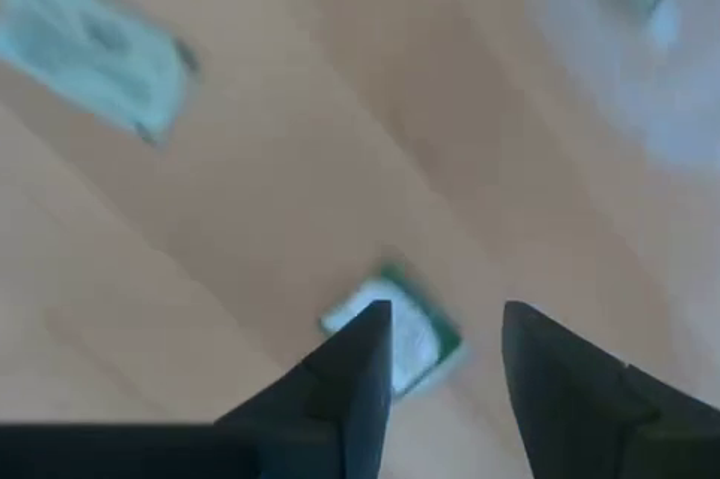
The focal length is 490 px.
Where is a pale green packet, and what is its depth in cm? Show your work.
Location: (81, 44)
Endpoints: (63, 95), (112, 3)
Span in the image = √((112 - 63)² + (95 - 3)²) = 104 px
Physical span ≈ 3.4 cm
Distance from the camera = focal length · physical span / span in the image = 490 · 3.4 / 104 = 16.0 cm
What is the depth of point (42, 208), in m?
0.166
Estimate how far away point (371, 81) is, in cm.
16.8
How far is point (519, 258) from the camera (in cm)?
19.1
